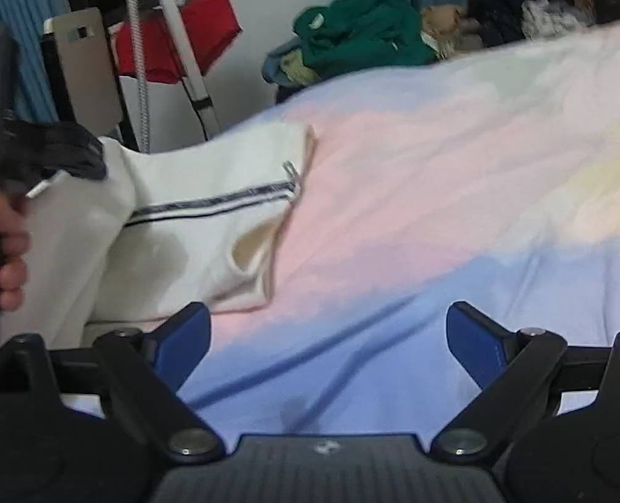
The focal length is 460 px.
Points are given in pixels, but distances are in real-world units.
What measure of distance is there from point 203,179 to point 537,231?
353mm

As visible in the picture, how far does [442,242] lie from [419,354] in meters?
0.100

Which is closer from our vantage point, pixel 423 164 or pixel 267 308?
pixel 267 308

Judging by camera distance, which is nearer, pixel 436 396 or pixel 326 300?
pixel 436 396

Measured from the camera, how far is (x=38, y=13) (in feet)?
4.657

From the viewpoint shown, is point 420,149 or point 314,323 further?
point 420,149

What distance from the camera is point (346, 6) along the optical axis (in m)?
1.249

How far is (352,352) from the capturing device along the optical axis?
9.70 inches

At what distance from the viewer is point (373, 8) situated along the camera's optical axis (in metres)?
1.246

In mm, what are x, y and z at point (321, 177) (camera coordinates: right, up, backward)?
(10, 69, -428)

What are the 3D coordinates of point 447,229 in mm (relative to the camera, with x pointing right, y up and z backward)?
(97, 15, -317)

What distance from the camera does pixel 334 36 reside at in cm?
120.5

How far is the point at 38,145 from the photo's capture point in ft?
0.785

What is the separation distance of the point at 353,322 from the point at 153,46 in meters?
1.210

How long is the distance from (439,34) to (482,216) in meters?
1.182

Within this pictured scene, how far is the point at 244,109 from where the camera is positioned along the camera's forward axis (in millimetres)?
1691

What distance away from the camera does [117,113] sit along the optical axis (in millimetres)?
1234

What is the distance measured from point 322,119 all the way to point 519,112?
22.1 centimetres

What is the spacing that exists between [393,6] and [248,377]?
132.8 centimetres

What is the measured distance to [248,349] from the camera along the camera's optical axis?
277mm

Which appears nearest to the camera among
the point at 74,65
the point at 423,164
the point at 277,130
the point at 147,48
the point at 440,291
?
the point at 440,291

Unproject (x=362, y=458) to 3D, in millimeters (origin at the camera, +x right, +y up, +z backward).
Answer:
(7, -28, -56)

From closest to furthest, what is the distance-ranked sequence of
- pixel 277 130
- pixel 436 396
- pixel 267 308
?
pixel 436 396 → pixel 267 308 → pixel 277 130
